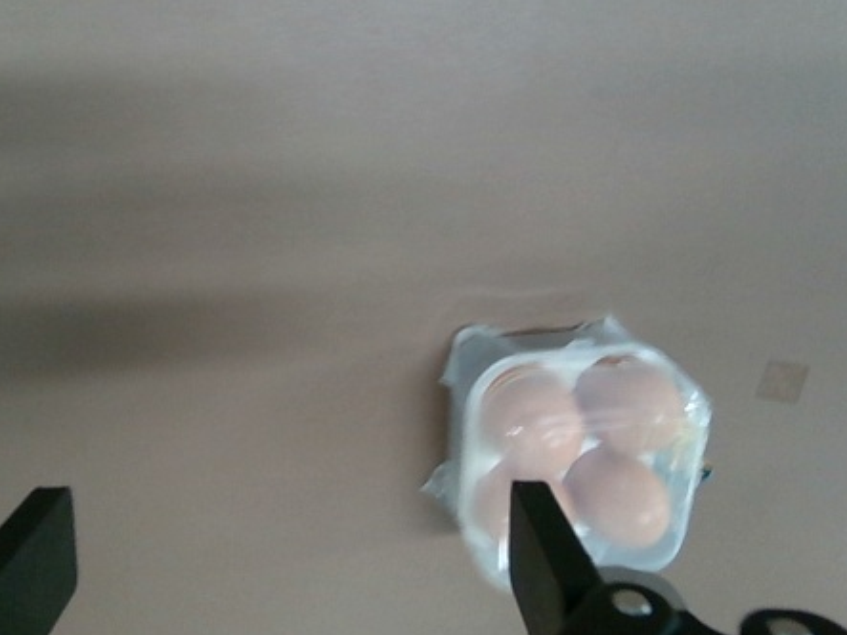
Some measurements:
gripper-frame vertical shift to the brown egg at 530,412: 0.03 m down
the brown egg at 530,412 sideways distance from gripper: 0.09 m to the right
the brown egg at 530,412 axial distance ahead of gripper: 0.14 m
